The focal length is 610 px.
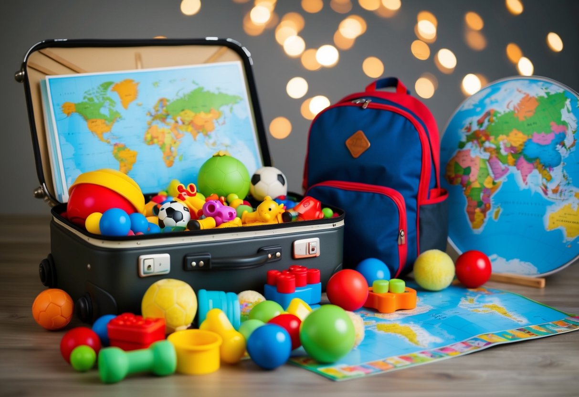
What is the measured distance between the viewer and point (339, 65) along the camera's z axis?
7.98 ft

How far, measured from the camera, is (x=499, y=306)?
1294 millimetres

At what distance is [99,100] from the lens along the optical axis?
1653 millimetres

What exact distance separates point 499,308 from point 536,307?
0.08m

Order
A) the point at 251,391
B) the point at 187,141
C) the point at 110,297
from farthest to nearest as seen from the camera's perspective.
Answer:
the point at 187,141
the point at 110,297
the point at 251,391

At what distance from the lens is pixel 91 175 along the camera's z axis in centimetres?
125

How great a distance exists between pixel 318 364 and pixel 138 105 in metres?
0.99

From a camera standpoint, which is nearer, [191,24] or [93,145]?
[93,145]

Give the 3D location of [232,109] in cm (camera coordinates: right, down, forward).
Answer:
(-17, -26, 178)

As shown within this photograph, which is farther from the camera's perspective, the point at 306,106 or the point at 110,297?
the point at 306,106

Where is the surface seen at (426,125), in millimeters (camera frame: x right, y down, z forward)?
(332, -178, 1480)

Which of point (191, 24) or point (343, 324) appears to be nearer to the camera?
point (343, 324)

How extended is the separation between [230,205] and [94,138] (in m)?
0.43

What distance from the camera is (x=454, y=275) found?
1435 millimetres

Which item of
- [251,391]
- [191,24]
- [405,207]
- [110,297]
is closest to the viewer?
[251,391]

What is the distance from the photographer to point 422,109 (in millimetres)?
1511

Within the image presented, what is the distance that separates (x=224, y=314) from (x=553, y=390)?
53 cm

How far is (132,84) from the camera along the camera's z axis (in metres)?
1.70

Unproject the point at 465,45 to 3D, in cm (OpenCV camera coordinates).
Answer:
(69, -60, 239)

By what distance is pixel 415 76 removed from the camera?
2.42 m

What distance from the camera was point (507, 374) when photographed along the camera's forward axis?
0.97 meters

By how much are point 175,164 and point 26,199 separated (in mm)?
1010

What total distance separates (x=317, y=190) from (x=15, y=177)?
1.40 meters
